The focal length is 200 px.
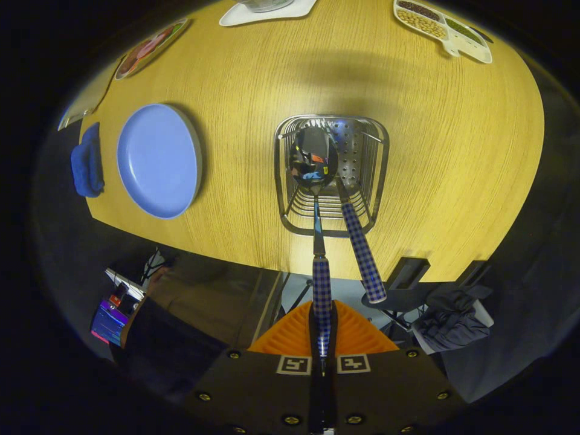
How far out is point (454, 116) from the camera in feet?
0.497

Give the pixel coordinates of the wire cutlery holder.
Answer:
[384,158]

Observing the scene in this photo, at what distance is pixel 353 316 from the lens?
10.1 centimetres

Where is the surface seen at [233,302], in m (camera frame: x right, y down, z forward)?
(-0.126, 0.199, 0.370)

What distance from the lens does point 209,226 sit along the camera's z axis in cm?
32.0

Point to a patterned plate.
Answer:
(151, 47)

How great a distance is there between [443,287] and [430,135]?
894 mm

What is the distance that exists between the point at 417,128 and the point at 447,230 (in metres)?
0.190

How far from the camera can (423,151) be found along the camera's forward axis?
19.3cm

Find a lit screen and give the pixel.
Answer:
(109, 323)

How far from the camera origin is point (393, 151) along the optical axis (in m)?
0.203

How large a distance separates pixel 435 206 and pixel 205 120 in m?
0.352

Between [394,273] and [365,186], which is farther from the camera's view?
[394,273]

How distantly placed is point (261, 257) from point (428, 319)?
89.1cm

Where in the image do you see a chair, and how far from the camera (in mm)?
[393, 301], 782 mm

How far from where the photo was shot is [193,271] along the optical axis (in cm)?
44.9

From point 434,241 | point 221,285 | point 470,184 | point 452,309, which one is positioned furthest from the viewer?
point 452,309

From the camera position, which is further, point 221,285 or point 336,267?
point 221,285

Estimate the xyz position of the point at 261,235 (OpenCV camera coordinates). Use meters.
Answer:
(-0.045, 0.032, 0.309)

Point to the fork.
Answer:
[364, 251]

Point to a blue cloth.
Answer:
[87,161]

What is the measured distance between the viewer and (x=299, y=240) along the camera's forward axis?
30.1 centimetres

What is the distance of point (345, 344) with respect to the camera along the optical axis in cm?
7.5
